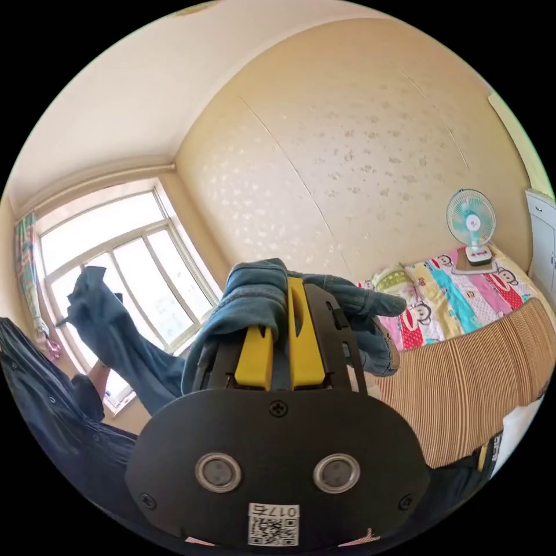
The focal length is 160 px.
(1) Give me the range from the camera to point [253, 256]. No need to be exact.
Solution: 2.2 metres
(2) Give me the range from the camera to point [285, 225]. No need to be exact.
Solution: 1.8 metres
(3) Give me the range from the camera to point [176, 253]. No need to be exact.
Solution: 2.2 metres
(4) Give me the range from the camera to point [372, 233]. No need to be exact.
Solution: 1.4 metres
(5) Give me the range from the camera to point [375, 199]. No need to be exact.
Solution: 1.2 metres
